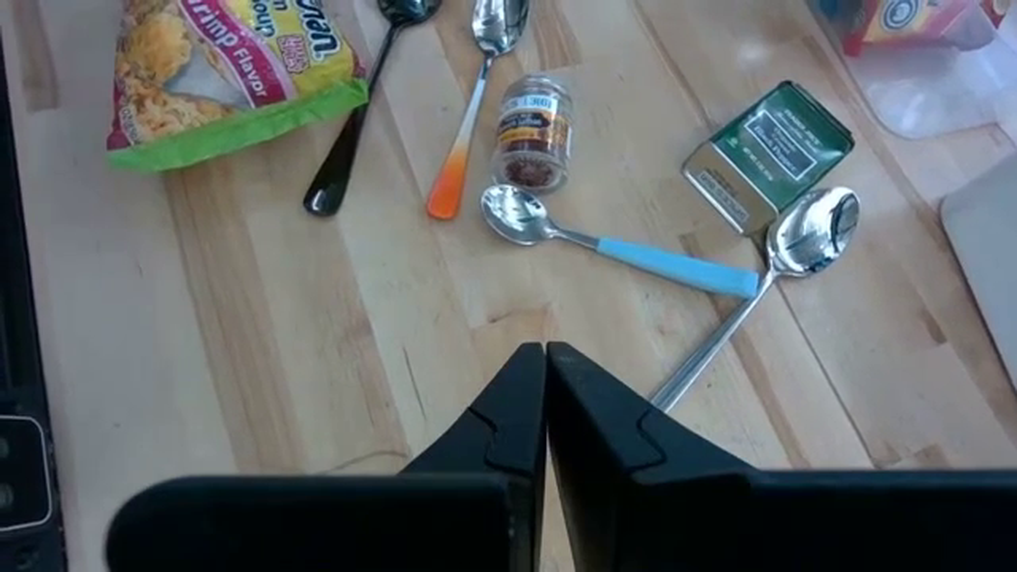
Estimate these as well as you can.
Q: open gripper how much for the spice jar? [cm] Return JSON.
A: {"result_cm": 3.8}
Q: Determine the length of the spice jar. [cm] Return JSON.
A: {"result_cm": 6.1}
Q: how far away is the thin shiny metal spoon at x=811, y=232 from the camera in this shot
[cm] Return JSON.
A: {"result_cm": 28.5}
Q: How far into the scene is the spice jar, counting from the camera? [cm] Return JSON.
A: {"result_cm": 26.0}
